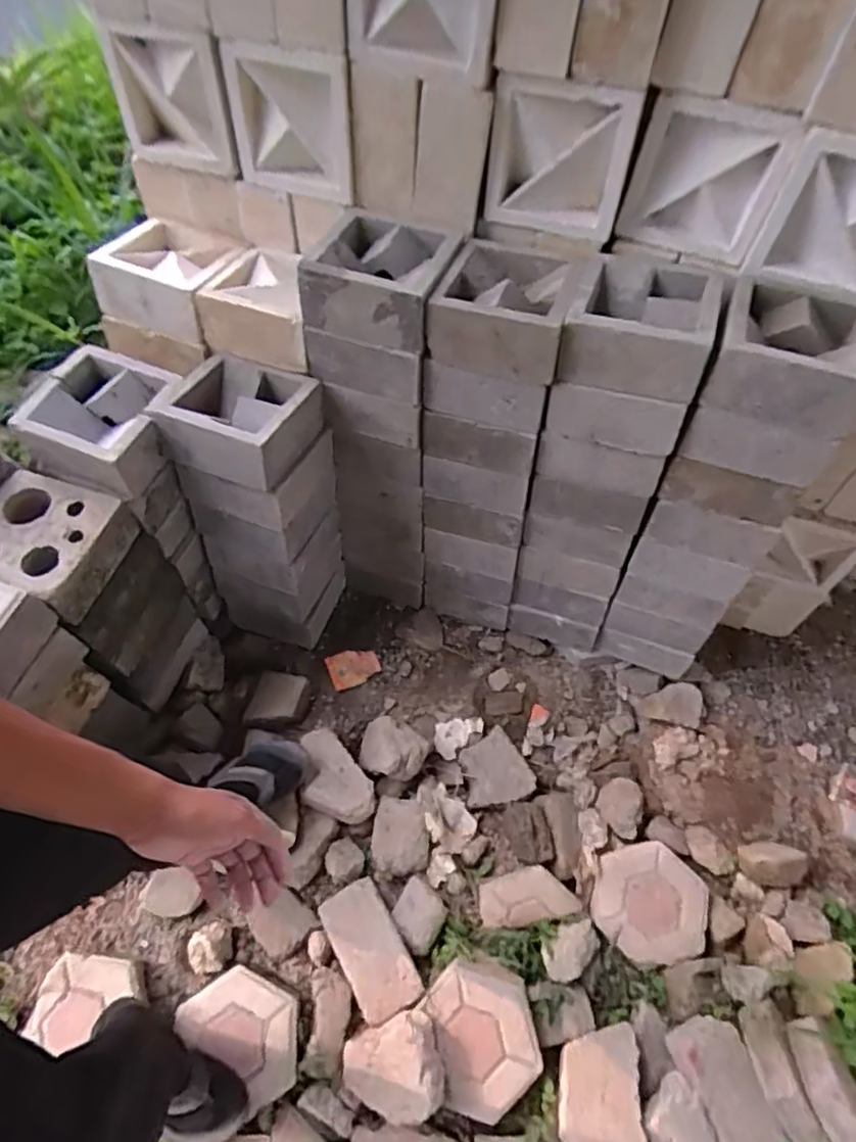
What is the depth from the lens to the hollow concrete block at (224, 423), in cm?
106.5
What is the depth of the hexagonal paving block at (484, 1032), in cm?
108.1
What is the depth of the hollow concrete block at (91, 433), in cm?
107.1
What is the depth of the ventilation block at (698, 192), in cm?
98.4
